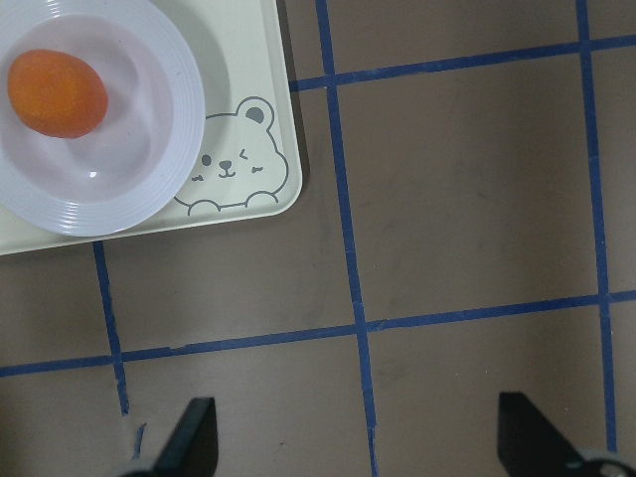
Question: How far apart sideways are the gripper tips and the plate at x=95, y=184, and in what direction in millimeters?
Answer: left by 227

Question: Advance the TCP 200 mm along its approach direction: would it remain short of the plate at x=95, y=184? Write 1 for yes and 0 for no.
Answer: 1

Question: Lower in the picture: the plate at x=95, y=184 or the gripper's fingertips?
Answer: the gripper's fingertips

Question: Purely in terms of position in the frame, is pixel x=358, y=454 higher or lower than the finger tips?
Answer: lower

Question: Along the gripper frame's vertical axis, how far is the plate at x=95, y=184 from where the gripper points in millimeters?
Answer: up by 78

